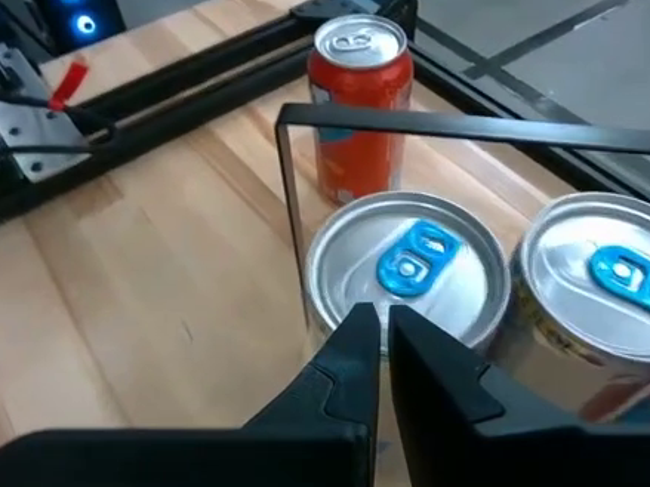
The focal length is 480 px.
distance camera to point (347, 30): 28.9 centimeters
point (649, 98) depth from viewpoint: 164.7 centimeters
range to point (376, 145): 30.9 centimeters
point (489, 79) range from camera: 174.4 centimeters
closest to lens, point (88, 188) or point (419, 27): point (88, 188)
